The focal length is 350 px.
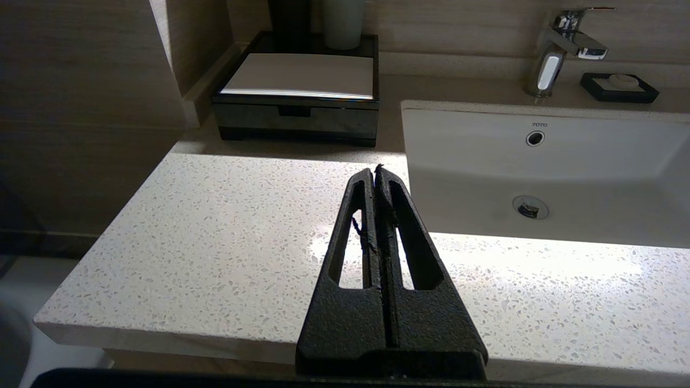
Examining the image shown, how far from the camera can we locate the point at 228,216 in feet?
1.23

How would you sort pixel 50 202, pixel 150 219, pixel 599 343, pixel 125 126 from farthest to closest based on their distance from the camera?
pixel 50 202, pixel 125 126, pixel 150 219, pixel 599 343

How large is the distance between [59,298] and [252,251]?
16.6 cm

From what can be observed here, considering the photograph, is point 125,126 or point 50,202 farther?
point 50,202

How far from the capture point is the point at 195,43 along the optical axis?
0.51 meters

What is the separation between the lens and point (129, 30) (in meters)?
0.42

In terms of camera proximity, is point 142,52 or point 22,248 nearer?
point 142,52

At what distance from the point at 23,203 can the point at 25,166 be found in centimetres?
12.0

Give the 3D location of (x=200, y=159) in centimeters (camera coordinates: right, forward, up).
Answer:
(-18.6, 45.2, 4.9)

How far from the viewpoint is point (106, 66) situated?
45.8 centimetres

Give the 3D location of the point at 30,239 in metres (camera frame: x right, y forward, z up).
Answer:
(-0.633, 0.704, -0.086)

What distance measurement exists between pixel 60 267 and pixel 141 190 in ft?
1.27

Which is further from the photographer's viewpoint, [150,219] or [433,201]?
[433,201]

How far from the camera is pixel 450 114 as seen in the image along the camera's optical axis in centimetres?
59.4

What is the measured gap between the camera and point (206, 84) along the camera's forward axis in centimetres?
52.2

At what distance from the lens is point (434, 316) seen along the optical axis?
77 millimetres

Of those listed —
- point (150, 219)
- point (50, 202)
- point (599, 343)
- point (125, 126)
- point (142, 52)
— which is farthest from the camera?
point (50, 202)

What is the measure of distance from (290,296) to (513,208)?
17.59 inches

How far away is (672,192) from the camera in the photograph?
1.907 ft

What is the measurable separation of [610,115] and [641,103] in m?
0.07

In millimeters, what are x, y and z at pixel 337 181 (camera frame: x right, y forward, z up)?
(-8, 422, 20)

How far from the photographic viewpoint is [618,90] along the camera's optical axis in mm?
581

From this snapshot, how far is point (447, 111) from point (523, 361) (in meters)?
0.43
